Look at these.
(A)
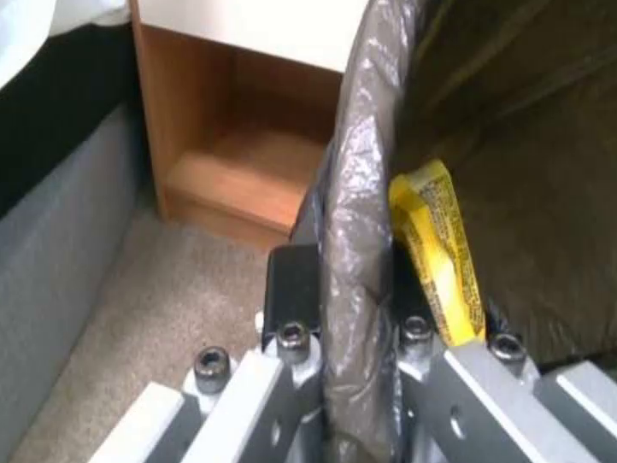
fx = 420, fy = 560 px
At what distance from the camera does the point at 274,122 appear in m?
0.854
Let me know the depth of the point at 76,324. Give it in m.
0.596
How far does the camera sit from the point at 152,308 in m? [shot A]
0.643
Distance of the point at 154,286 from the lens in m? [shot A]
0.670
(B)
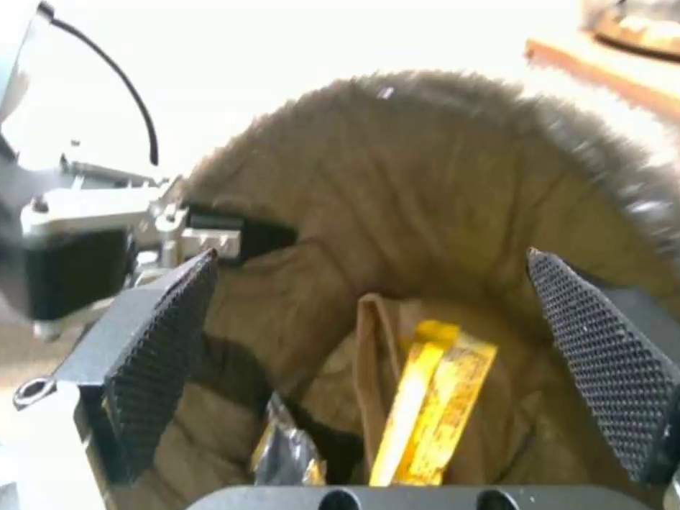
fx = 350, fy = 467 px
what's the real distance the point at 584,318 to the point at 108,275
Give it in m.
0.210
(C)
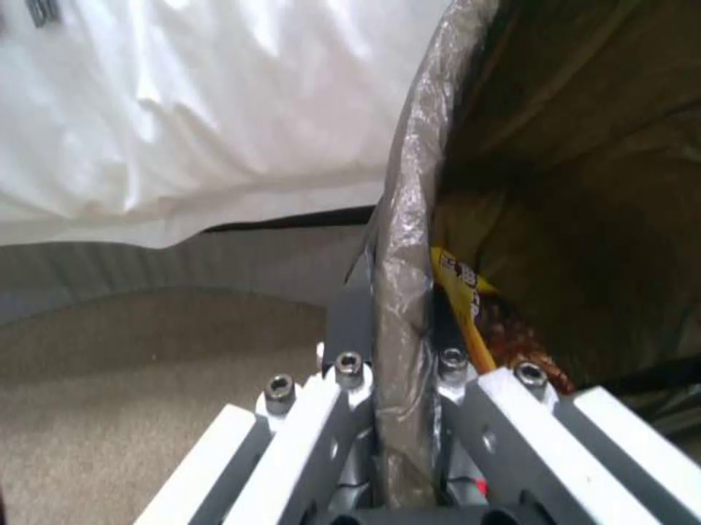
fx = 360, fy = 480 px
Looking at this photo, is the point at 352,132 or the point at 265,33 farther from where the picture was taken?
point at 352,132
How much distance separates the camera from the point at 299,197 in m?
0.423
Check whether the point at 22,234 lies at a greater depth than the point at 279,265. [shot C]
no
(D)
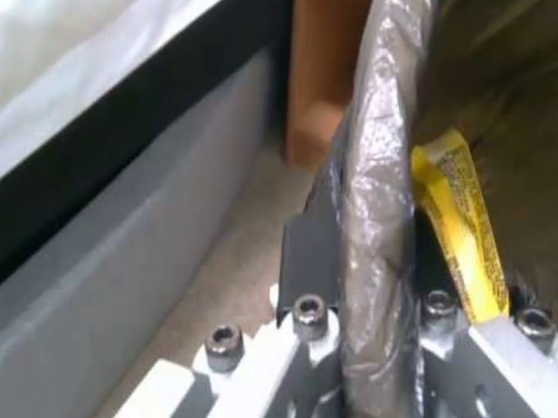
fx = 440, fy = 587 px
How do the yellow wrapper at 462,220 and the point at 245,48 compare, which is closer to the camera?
yellow wrapper at 462,220
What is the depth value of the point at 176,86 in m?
0.547
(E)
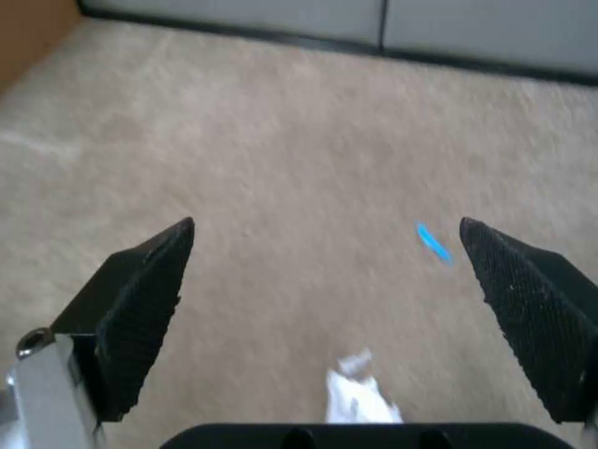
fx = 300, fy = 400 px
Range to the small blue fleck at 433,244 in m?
0.324
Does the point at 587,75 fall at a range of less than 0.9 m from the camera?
yes
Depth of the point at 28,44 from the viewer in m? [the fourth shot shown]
0.327
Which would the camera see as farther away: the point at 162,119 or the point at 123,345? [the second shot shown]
point at 162,119
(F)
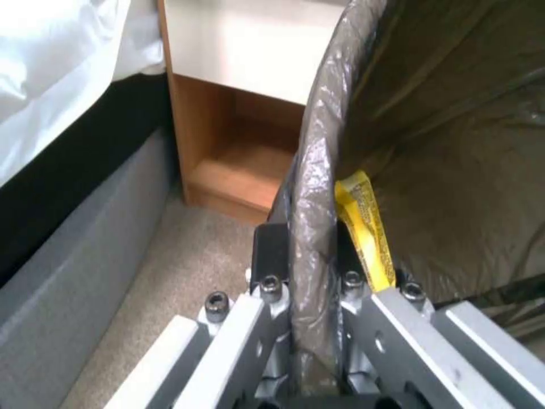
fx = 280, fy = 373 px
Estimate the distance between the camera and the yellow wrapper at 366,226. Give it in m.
0.213
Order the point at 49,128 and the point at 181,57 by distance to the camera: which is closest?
point at 49,128
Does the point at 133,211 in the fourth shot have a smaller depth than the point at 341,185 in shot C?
no
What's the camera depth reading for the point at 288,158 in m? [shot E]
0.396
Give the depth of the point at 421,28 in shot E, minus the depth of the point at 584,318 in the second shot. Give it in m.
0.384
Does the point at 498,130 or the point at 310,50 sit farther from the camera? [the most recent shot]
point at 310,50
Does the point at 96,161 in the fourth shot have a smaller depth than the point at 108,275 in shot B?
no
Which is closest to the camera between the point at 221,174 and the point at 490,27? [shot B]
point at 221,174
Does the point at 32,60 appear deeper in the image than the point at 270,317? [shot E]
yes
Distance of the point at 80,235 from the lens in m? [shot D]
0.499
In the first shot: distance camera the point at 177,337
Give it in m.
0.619
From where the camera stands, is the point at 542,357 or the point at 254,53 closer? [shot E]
point at 542,357
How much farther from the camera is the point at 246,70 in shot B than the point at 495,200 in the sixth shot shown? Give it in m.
0.272
